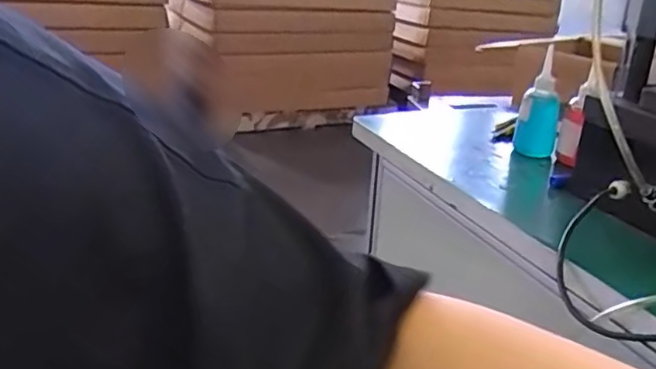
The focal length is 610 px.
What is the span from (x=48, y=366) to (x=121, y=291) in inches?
1.20

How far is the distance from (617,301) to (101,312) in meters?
0.482

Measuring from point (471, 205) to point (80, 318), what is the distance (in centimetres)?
60.5

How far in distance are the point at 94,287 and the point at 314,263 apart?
3.99 inches

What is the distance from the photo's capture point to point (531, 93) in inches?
35.95

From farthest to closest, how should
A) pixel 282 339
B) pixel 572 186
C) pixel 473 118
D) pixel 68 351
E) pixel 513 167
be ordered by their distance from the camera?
pixel 473 118 → pixel 513 167 → pixel 572 186 → pixel 282 339 → pixel 68 351

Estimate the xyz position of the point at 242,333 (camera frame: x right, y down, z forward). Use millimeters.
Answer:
(-32, 58, 242)

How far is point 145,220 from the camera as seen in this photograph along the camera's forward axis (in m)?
0.223

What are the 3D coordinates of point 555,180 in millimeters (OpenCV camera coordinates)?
(312, -6, 799)

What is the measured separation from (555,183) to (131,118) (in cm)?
69.1

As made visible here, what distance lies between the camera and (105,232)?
210 mm

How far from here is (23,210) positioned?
0.192m

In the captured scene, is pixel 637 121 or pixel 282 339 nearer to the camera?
pixel 282 339

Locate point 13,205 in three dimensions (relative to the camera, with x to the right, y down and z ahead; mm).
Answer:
(-92, 6, 190)

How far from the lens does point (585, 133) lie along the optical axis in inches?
29.69

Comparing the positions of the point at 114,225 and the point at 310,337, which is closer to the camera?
the point at 114,225

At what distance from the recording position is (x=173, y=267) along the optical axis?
9.03 inches

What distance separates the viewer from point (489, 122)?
1091mm

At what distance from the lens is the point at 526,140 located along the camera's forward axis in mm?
972

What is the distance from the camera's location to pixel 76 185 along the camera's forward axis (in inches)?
8.04

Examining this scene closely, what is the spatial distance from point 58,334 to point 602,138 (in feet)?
2.213

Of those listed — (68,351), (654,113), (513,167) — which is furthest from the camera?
(513,167)

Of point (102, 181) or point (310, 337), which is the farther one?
point (310, 337)
